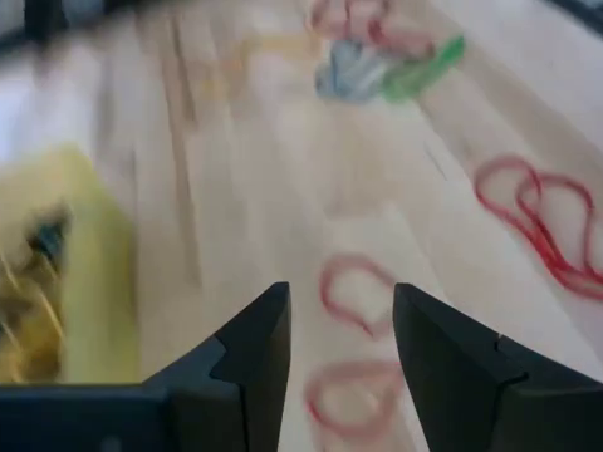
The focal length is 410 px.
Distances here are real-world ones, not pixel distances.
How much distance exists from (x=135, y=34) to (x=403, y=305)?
0.503 meters

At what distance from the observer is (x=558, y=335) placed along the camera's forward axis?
186 mm

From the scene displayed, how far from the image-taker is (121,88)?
41.6cm

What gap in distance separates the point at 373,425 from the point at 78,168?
0.787 feet

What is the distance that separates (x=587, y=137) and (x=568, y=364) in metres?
0.144

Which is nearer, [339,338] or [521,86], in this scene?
[339,338]

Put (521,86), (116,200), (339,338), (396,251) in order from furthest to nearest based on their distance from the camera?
(116,200) → (521,86) → (396,251) → (339,338)

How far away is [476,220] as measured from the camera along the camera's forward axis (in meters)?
0.231

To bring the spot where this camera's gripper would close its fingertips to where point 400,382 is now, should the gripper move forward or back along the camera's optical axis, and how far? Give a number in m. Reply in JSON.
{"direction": "forward", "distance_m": 0.083}

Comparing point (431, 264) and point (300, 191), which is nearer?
point (431, 264)

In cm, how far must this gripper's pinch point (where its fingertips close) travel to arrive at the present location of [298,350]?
11.5

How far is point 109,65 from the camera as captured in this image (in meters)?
0.451

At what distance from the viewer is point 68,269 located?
19.5cm

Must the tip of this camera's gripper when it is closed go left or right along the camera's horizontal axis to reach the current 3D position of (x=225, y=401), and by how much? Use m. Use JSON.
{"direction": "left", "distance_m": 0.021}

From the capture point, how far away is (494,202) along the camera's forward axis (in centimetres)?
23.4

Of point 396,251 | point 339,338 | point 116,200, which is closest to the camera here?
point 339,338

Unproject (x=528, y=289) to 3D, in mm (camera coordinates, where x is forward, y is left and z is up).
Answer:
(202, -114, -32)

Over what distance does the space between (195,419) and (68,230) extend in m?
0.204

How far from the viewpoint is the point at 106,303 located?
22.1 cm

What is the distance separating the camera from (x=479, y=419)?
0.063m

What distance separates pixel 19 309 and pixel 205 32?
0.341 m

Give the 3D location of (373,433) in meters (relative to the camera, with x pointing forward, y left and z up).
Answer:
(0.183, -0.033, -0.095)

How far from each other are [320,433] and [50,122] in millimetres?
402

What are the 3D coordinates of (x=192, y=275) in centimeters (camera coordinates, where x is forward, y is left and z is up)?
(26.0, 6.9, -3.2)

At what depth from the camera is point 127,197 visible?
31.9 cm

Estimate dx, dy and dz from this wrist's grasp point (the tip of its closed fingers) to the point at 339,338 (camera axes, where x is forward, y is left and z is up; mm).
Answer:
(103, -9, -39)
